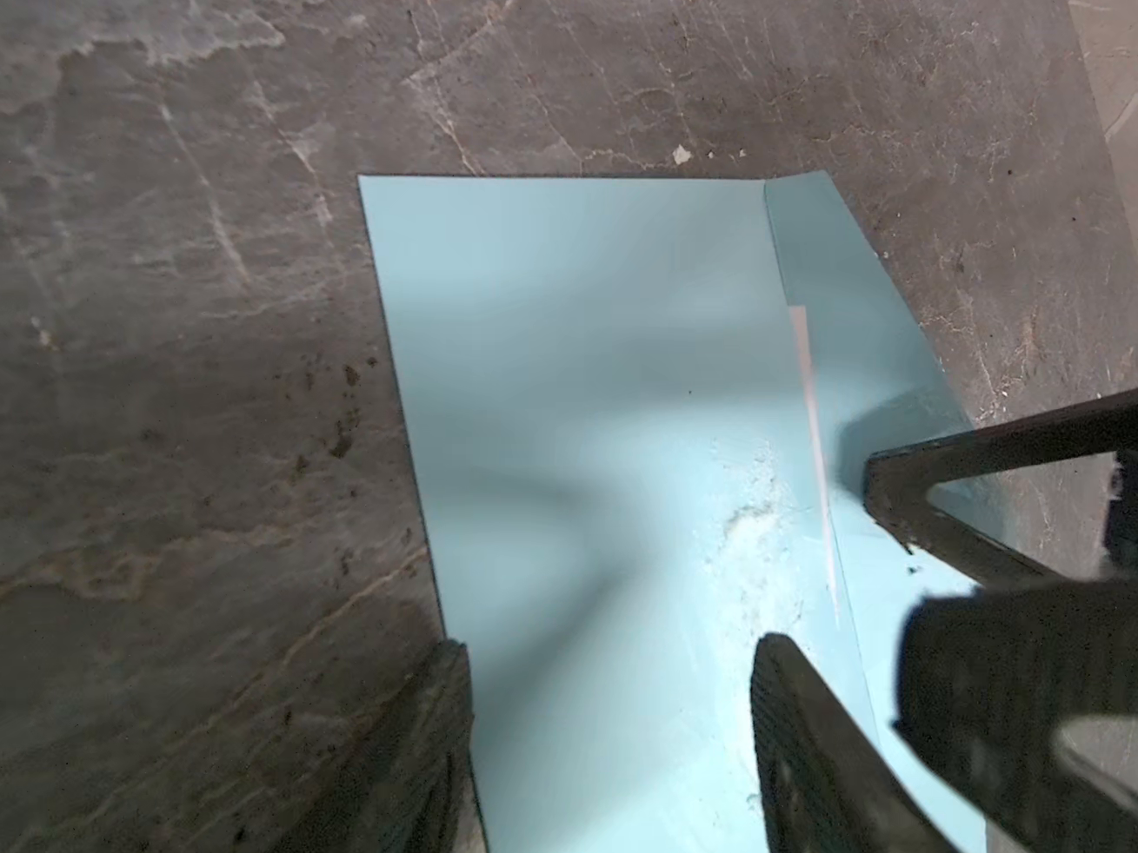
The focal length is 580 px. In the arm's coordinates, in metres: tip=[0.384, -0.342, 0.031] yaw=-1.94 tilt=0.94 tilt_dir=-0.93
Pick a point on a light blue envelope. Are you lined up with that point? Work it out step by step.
Light blue envelope: at (632, 470)
Where the gripper would land if lowered vertically: (552, 665)
Error right in the picture ~ 0.018 m
Error up in the picture ~ 0.034 m
Picture right, in the arm's axes = (cos(yaw), sin(yaw)) = (cos(-1.94), sin(-1.94)) = (-0.361, -0.933)
Picture up, in the arm's axes = (-sin(yaw), cos(yaw)) = (0.933, -0.361)
Move = error right * picture right + error up * picture up = 0.018 * (-0.361, -0.933) + 0.034 * (0.933, -0.361) = (0.025, -0.029) m
New position = tip + move = (0.384, -0.342) + (0.025, -0.029) = (0.409, -0.371) m
Distance to move = sqrt(0.025**2 + (-0.029)**2) = 0.038 m
Lined up (within 0.02 m)? 0.038 >= 0.02, so no
